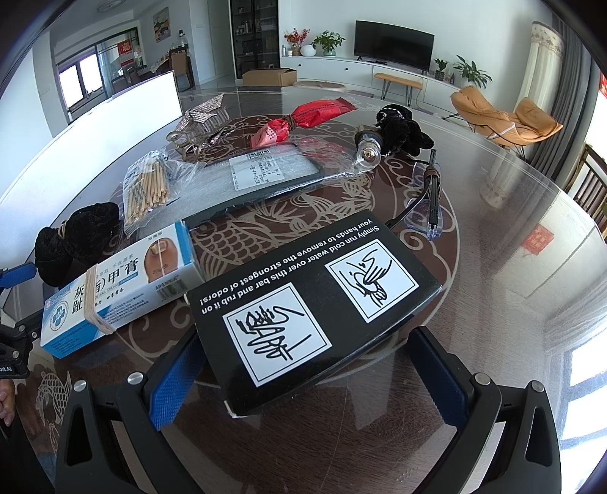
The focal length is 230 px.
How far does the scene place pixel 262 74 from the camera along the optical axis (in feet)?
6.924

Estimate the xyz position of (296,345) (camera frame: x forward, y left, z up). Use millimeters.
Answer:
(81, 4, -30)

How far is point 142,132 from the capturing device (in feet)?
0.939

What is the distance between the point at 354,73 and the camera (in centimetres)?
196.7

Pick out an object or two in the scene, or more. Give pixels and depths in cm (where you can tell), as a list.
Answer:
- silver clip (201,121): 19.0 cm
- cable (431,190)
- medicine box (118,289): 10.1 cm
- labelled plastic sleeve (266,171): 18.3 cm
- black box (311,304): 9.0 cm
- red wrapped packet (304,119): 22.2 cm

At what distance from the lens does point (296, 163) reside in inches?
7.43

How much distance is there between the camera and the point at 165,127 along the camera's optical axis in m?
0.321

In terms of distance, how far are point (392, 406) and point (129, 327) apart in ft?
0.530

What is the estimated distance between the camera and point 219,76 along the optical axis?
3250 millimetres

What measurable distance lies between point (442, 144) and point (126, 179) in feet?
1.279

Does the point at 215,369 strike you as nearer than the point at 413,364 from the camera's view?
Yes

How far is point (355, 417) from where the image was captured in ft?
0.302

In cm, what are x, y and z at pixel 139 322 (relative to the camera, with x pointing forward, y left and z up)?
(11.8, 10.8, -3.9)

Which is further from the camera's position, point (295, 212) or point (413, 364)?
point (295, 212)

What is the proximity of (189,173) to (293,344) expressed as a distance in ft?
0.488

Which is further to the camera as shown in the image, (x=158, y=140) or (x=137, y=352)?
(x=158, y=140)

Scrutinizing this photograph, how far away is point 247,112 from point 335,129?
0.162 meters

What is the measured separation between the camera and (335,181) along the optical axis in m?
0.195
